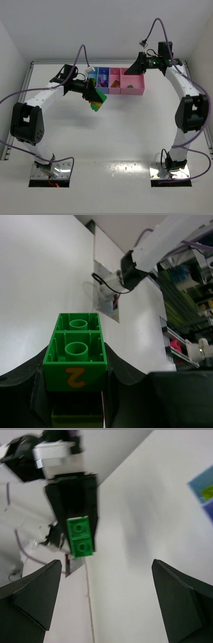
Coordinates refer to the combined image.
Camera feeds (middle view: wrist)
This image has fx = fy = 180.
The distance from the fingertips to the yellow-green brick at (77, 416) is 5.7 cm.
